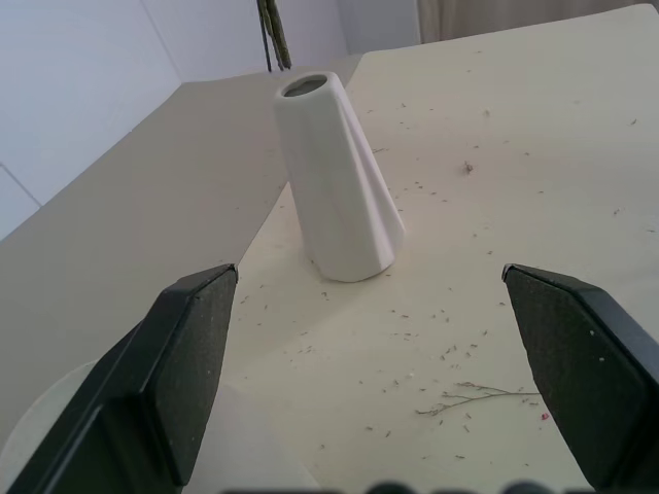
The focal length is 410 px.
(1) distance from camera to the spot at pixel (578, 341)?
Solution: 7.3 cm
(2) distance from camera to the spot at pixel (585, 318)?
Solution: 7.1 cm
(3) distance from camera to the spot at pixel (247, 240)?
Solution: 39.5 cm
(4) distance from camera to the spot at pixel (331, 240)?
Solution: 29.5 cm
